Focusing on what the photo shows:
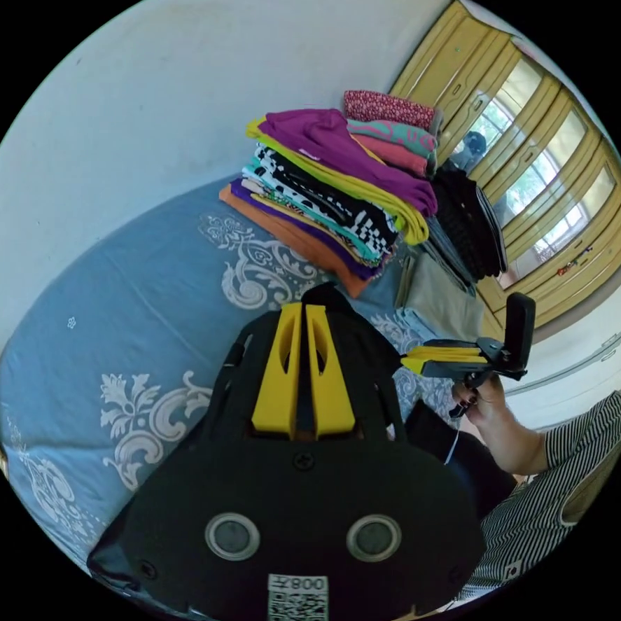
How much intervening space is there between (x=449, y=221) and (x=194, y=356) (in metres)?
1.327

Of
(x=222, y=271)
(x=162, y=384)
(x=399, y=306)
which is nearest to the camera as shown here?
(x=162, y=384)

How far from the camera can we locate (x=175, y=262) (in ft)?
1.674

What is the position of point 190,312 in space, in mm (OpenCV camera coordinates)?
(-327, 5, 475)

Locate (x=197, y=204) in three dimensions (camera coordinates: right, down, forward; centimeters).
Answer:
(-44.0, -42.0, 63.0)

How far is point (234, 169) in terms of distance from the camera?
765 millimetres

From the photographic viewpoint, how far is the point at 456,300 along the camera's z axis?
881 mm

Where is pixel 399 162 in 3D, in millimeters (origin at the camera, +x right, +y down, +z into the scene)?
(483, -796, 820)

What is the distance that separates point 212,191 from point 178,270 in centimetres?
42.7

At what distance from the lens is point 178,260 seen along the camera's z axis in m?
0.516

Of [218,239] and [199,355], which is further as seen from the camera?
[218,239]

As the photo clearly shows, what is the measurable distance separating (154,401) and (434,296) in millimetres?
1065

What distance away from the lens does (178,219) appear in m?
0.570

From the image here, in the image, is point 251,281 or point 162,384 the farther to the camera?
point 251,281

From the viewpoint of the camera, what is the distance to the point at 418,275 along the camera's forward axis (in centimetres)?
80.3

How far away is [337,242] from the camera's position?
610 mm

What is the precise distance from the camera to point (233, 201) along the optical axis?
64.8cm

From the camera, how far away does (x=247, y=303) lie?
0.552m

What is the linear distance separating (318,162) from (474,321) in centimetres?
110.4

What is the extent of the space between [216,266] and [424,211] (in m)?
0.603

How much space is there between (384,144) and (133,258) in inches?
48.65

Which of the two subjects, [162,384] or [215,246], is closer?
[162,384]

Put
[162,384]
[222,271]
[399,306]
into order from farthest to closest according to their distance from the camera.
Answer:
1. [399,306]
2. [222,271]
3. [162,384]
